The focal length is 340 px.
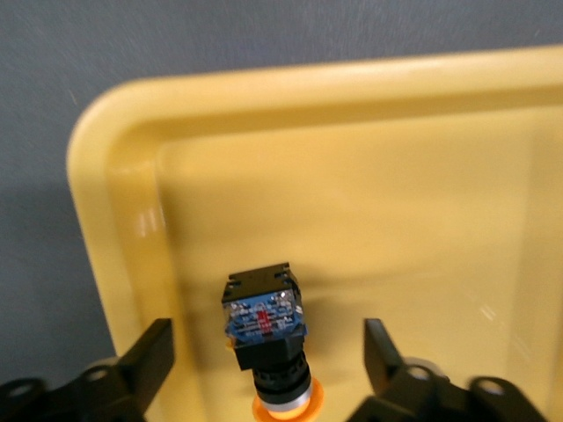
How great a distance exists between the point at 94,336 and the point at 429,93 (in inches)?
8.24

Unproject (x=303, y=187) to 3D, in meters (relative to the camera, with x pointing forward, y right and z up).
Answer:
(0.169, 0.010, 0.012)

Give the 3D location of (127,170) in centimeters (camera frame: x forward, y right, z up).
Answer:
(14.3, -6.6, 1.8)

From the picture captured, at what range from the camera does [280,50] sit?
0.153 metres

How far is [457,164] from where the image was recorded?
17.1 cm

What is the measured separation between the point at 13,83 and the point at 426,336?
0.247 meters

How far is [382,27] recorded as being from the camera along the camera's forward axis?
153 mm

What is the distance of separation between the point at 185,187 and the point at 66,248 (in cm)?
7.2

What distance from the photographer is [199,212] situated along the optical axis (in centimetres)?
16.9

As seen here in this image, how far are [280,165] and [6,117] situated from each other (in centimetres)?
12.8

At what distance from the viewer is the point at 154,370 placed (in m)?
0.132

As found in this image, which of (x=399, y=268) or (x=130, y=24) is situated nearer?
(x=130, y=24)

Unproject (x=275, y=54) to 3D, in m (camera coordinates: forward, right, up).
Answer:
(0.154, -0.004, 0.071)

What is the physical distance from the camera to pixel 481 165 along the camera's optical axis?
0.171 metres

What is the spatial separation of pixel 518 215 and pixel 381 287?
0.270 feet

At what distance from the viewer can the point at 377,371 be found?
0.125m

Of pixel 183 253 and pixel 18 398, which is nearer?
pixel 18 398

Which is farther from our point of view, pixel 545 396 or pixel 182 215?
pixel 545 396

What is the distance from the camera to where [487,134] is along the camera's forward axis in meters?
0.167

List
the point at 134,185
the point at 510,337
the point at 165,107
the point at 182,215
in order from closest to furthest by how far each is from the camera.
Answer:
the point at 165,107, the point at 134,185, the point at 182,215, the point at 510,337

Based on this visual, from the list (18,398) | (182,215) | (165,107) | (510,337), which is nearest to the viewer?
(18,398)

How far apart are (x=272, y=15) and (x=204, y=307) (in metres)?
0.148

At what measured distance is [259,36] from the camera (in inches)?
5.95
